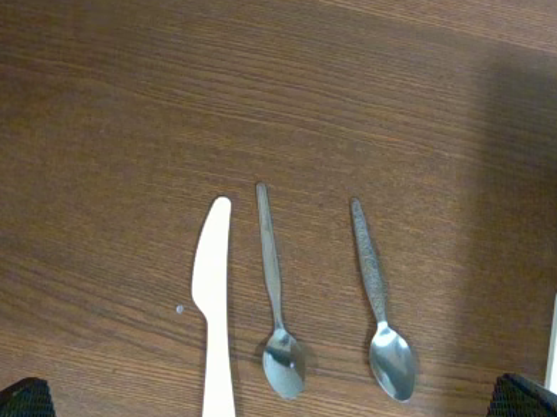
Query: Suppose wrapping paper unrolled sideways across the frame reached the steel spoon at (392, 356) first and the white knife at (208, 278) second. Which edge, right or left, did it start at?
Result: Right.
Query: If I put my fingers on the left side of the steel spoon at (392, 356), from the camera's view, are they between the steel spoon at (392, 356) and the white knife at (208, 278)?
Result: Yes.
